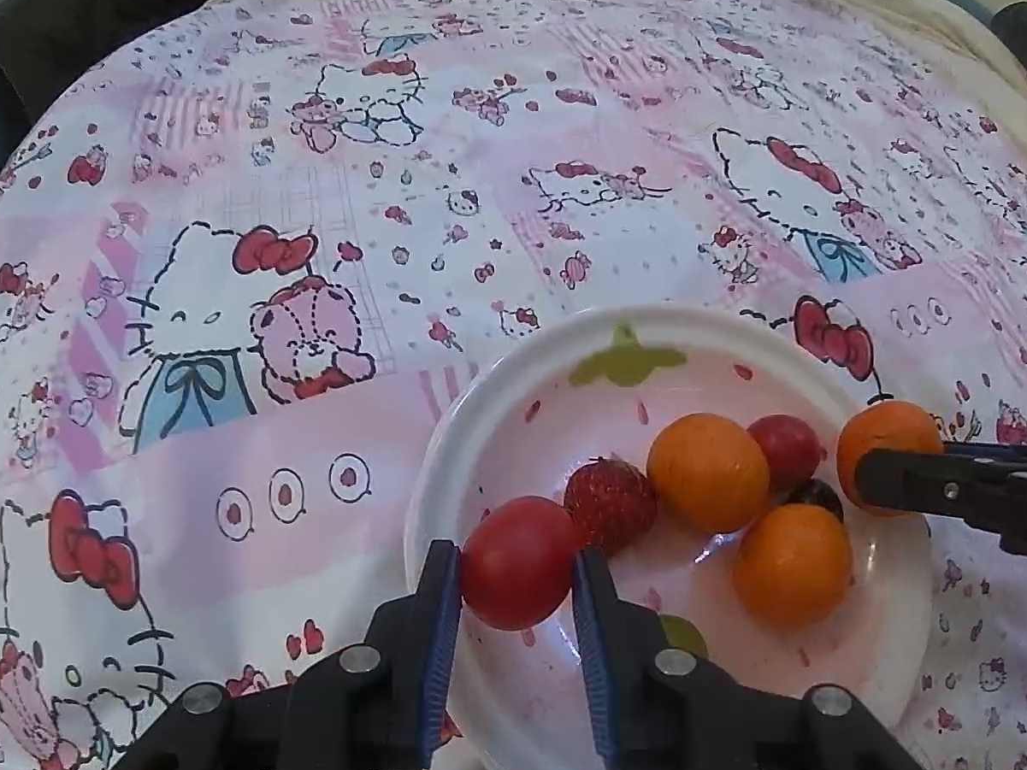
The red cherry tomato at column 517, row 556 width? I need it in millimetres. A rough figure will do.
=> 32
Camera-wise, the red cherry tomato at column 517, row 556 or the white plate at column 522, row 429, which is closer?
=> red cherry tomato
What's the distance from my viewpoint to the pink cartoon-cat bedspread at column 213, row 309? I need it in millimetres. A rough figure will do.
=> 195
